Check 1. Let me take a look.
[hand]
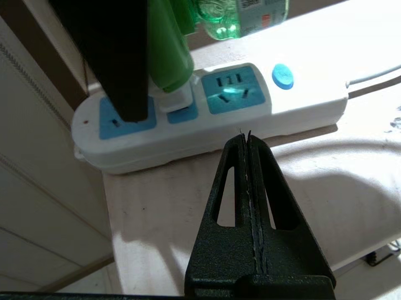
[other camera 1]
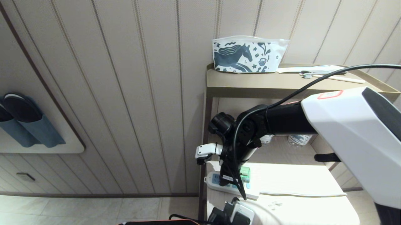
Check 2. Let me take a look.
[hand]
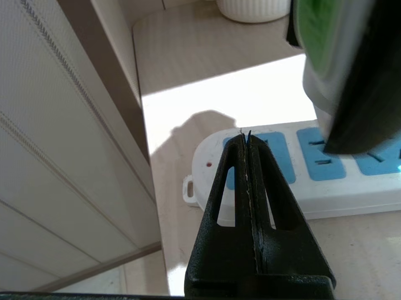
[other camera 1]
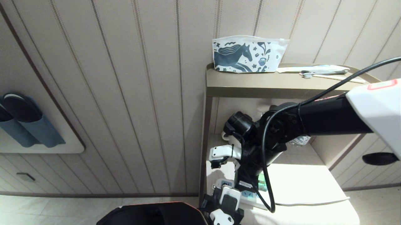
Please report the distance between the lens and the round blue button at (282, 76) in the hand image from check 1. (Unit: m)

0.191 metres

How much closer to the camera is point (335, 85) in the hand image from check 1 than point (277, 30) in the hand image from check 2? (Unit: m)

0.156 metres

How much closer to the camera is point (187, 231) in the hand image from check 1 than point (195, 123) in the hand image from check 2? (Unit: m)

0.069 metres

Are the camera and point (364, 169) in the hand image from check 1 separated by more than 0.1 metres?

Yes

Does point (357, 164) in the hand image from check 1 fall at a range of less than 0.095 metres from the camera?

No

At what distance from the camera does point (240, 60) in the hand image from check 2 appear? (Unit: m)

0.319 metres

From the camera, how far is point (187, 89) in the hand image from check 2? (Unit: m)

0.301 metres

